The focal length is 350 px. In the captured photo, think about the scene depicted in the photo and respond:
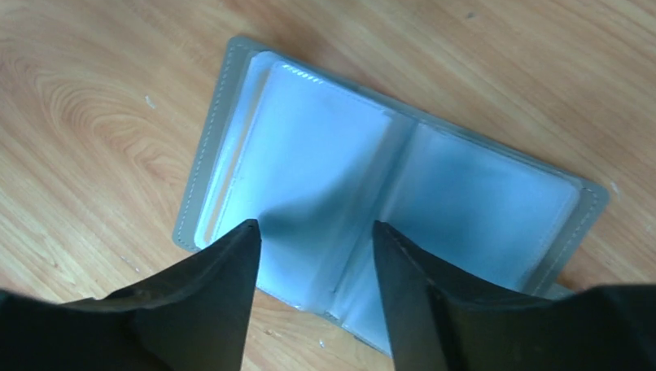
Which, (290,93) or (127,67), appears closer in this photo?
(290,93)

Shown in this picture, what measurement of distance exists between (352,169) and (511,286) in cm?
7.7

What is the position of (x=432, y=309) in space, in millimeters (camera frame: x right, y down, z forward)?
(22, 26, 74)

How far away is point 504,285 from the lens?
5.40 inches

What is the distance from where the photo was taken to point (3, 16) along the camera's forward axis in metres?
0.17

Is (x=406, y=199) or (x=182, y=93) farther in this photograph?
(x=182, y=93)

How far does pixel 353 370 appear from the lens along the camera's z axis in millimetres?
170

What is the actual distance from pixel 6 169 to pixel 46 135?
1.51 inches

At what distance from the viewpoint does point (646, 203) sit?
13.0 centimetres

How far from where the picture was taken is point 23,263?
0.20m

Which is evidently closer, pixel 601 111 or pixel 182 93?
pixel 601 111

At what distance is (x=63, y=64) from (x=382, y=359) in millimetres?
214

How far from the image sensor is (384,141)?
137 millimetres

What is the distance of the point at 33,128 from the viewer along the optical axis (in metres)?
0.18

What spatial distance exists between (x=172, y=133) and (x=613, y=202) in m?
0.19

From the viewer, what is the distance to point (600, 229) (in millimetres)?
135

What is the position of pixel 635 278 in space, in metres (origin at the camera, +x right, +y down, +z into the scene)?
(0.118, 0.036, 0.136)

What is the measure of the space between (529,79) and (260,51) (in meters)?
0.10

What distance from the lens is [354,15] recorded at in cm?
13.9

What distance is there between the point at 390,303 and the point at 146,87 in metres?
0.15

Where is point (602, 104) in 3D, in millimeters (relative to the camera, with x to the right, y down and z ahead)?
(99, -29, 127)
